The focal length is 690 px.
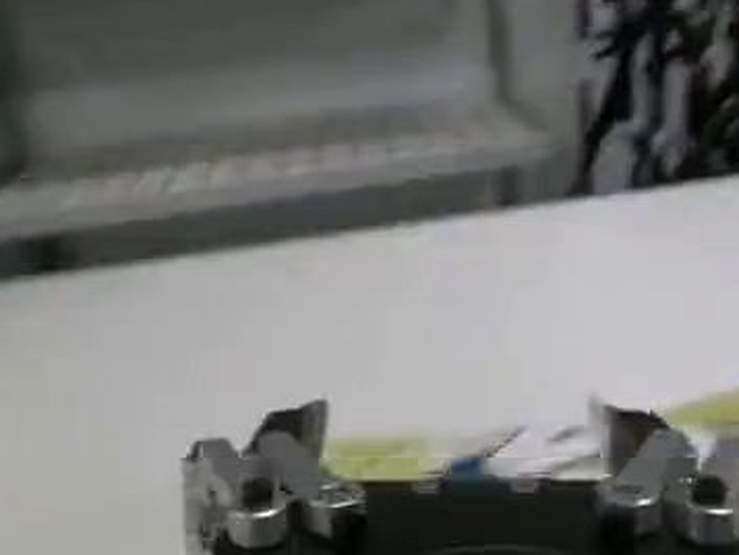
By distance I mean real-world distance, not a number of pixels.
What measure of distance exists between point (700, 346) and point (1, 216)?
3.234ft

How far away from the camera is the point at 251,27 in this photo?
1.279 meters

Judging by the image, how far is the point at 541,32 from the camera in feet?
4.098

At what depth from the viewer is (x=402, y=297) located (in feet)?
1.566

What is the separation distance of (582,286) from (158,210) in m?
0.743

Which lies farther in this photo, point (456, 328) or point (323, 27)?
point (323, 27)

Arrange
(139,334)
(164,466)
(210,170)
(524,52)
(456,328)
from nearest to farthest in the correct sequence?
(164,466)
(456,328)
(139,334)
(210,170)
(524,52)

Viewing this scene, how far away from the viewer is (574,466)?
0.996 feet

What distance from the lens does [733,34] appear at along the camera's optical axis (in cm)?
108.7

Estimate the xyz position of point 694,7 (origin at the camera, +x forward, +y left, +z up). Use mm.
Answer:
(1012, -508, 422)

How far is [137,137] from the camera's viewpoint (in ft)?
4.408

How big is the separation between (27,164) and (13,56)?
0.639 feet

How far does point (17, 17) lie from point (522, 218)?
1.092 meters

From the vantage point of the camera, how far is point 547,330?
0.410 m

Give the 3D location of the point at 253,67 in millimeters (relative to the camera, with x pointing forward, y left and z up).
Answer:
(1307, 219, 401)

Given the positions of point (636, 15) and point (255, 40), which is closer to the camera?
point (636, 15)

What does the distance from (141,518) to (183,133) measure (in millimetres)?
1128

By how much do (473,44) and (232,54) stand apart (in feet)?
1.515

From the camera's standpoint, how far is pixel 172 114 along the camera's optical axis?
133.3 centimetres

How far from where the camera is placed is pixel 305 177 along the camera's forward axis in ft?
3.373

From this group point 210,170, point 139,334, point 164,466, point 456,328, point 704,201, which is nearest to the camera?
point 164,466

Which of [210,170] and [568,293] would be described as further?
[210,170]

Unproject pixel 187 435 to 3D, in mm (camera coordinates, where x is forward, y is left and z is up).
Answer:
(368, 94, -82)
